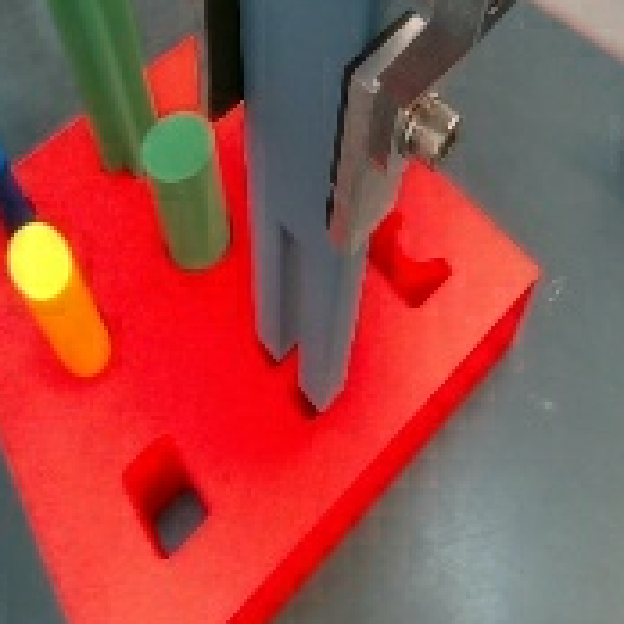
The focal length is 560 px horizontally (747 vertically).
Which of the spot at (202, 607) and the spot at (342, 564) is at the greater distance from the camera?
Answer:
the spot at (342, 564)
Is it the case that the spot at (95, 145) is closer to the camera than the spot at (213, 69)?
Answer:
no
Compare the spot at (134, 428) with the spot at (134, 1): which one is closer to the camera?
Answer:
the spot at (134, 428)
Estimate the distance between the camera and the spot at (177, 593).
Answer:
roughly 21.6 centimetres
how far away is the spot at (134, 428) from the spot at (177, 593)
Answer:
roughly 5.7 centimetres
